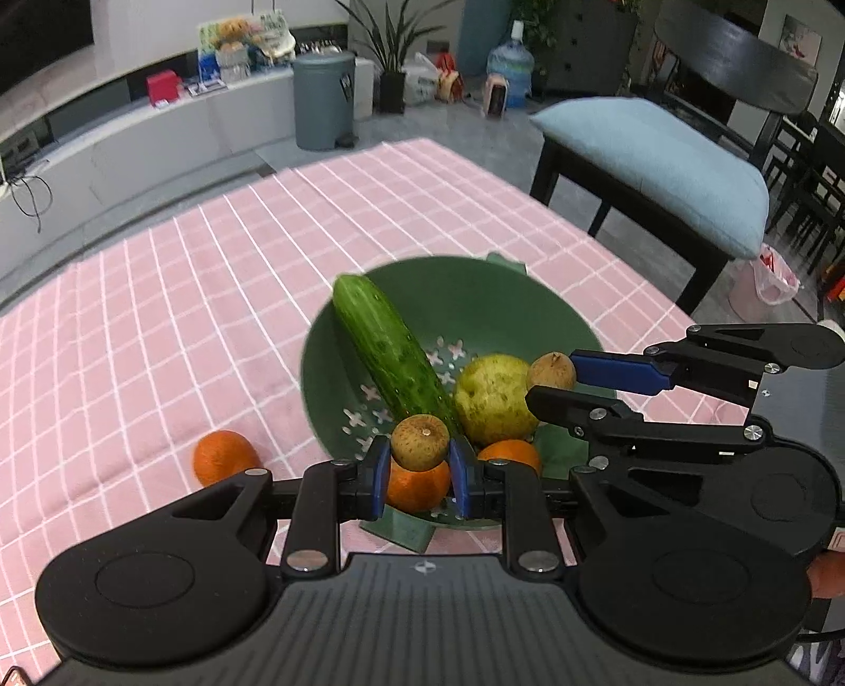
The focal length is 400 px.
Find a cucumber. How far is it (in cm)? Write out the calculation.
Location: (391, 353)
Edges: (369, 372), (419, 344)
Span in the image = √((419 - 369)² + (372 - 344)²) = 57 px
Real span ≈ 3.5 cm
Distance = focal length × real span / span in the image = 400 × 3.5 / 57 = 24.6 cm
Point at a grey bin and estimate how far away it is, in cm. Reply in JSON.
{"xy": [324, 79], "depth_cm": 116.7}
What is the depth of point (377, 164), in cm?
53.2
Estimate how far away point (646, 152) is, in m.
0.49
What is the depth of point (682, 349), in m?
0.15
